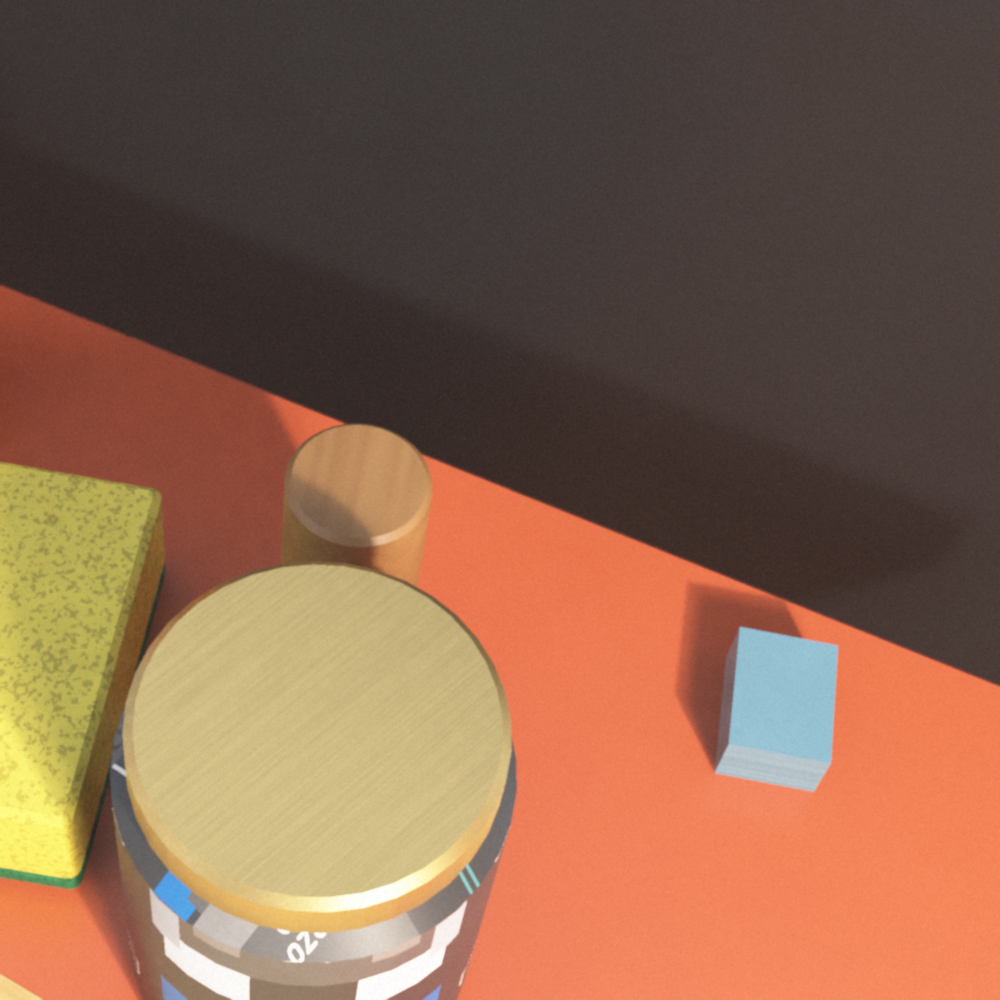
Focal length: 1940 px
Estimate how far from the lens the block @ (777, 709) is. (in m) Round it.
0.51 m
Is the jar @ (311, 792) less than 0.2 m away from where the picture was taken?
No
Distance of the spot at pixel (268, 626) relative to the jar @ (311, 792)? (in m) Round it.
0.04 m
Please identify which of the spot at pixel (521, 541) and the spot at pixel (211, 831) is nearest the camera.
The spot at pixel (211, 831)
